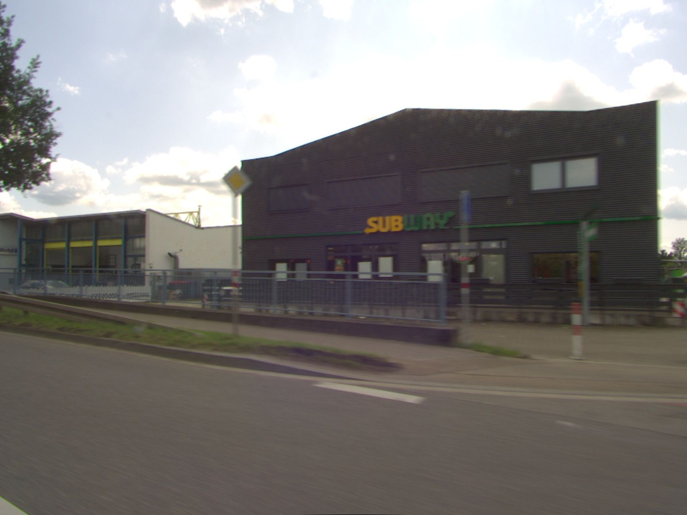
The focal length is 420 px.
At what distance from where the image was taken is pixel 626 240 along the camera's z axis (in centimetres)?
1487

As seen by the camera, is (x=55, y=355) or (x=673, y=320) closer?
(x=55, y=355)

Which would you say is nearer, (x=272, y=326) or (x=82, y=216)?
(x=272, y=326)

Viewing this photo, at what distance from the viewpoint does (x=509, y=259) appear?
1648 centimetres

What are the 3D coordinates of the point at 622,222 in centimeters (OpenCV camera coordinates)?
(1000, -120, 1493)

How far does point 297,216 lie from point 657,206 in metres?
14.5

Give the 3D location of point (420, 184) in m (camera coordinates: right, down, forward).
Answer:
(3.31, -3.03, 18.15)

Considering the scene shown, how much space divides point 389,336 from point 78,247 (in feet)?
131

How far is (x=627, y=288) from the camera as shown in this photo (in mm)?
12372

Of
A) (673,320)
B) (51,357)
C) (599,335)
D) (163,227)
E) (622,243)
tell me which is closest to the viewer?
(51,357)

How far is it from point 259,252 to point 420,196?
8603mm

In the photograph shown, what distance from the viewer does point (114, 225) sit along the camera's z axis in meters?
32.4

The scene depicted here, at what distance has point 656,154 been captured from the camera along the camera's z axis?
1464 centimetres

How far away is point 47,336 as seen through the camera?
28.9 feet

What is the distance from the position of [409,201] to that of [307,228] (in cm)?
515

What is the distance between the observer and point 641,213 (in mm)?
14711

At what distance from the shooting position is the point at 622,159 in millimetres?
14970

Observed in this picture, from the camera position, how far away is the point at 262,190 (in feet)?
70.8

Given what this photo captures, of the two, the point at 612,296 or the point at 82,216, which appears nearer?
the point at 612,296

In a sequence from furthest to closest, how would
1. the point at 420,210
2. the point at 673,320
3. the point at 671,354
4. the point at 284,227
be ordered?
the point at 284,227 → the point at 420,210 → the point at 673,320 → the point at 671,354

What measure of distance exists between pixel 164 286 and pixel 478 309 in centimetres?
1039

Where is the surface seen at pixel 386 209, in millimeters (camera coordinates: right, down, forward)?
(1907, -2044, 18728)

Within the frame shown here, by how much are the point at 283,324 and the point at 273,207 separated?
39.4 ft
